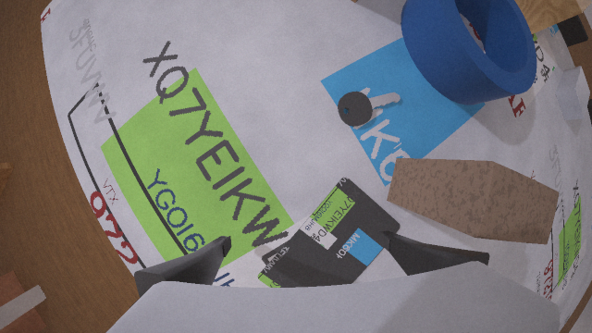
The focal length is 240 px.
What distance separates the card at (331, 241) from the camera (cm)? Reply in plain English.

Roughly 14.5 cm.

Depth reading at the key at (362, 106) (cm)? Reply in plain English.

That's 14.0 cm.

If I'm looking through this camera, how far away is the box at (475, 198) (cm)? Reply in plain English.

About 7.1 cm.

Next, the distance between the card at (331, 241) and point (59, 146). [cm] Reply in plain English.

Best guess: 137.7 cm.

Give me the range from the camera to point (51, 44). [cm] Reply in plain English.

Maybe 12.2 cm.

Tell me if point (350, 3) is nearer to the camera than 34 cm.

yes

Need depth of point (268, 30) from the camera. [cm] Reply in plain English.

Roughly 13.8 cm.

